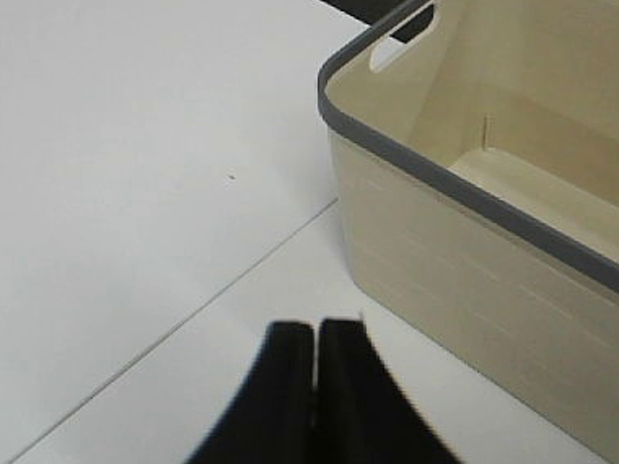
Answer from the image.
Out of the spot at (61,337) and the spot at (474,336), closest to the camera is the spot at (474,336).
Out of the spot at (111,394) and the spot at (502,285), closest to the camera is the spot at (502,285).
Out of the spot at (127,362) and the spot at (136,205), closest to the camera is the spot at (127,362).
The distance between the lens and the spot at (530,39) is 25.9 in.
A string stretched from the spot at (474,336) to the spot at (127,362) would measure 10.9 in.
